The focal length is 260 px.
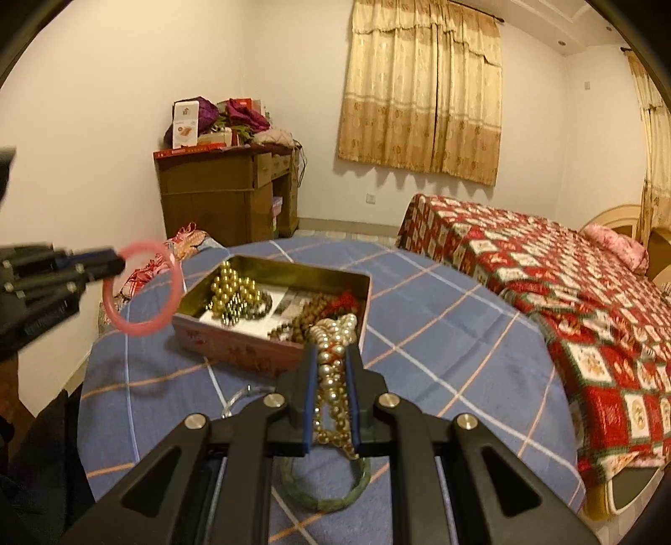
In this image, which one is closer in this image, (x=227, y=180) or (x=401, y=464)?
(x=401, y=464)

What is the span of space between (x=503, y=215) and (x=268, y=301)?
4.509 feet

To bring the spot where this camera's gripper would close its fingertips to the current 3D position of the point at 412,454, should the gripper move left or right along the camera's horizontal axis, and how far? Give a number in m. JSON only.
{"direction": "right", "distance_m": 0.021}

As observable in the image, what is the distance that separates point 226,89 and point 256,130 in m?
0.704

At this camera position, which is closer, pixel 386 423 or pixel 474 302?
pixel 386 423

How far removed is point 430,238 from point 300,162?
4.978ft

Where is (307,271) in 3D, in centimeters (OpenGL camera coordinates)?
(-2.6, 1.8, -33.7)

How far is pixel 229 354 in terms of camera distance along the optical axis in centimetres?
22.6

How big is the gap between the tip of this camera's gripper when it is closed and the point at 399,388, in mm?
131

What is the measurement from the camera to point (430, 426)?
0.220ft

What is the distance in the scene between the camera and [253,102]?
151.2cm

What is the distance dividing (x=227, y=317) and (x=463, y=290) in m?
0.352

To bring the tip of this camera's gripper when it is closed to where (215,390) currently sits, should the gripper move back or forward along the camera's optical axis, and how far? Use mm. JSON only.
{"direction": "forward", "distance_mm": 78}

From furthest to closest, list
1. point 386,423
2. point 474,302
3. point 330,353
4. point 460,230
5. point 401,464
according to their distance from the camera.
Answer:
point 460,230
point 474,302
point 330,353
point 386,423
point 401,464

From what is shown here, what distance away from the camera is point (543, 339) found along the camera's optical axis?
0.257 metres

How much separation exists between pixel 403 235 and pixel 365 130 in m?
1.067

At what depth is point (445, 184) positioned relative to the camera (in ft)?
6.809

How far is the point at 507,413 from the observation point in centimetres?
18.0

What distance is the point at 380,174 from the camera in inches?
83.47

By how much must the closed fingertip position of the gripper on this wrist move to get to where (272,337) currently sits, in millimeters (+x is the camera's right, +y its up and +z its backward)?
(-60, -19, -142)

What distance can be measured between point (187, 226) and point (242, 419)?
4.339 ft

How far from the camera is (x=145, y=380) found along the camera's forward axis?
0.194 m

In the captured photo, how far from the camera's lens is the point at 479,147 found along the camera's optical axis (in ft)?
5.799

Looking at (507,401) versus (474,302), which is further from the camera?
(474,302)

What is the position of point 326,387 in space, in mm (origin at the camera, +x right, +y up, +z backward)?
(-1, -47, -111)

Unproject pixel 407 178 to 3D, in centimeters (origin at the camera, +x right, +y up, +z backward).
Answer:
(72.4, 96.8, -211.0)

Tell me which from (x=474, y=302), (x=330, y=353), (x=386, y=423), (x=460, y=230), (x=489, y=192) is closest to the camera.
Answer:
(x=386, y=423)
